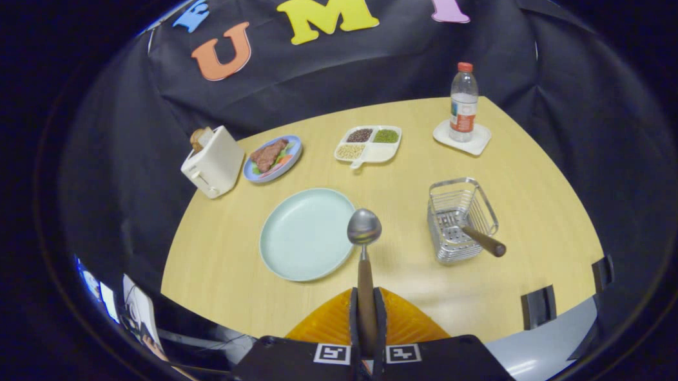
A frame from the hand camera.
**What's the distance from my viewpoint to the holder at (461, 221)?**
About 11.4 in.

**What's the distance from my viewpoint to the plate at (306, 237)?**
About 14.8 in.

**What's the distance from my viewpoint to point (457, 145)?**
About 16.6 in.

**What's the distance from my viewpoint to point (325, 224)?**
About 15.0 in.

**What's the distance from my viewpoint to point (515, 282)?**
About 7.3 in.

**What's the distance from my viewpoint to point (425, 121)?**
About 21.6 in.

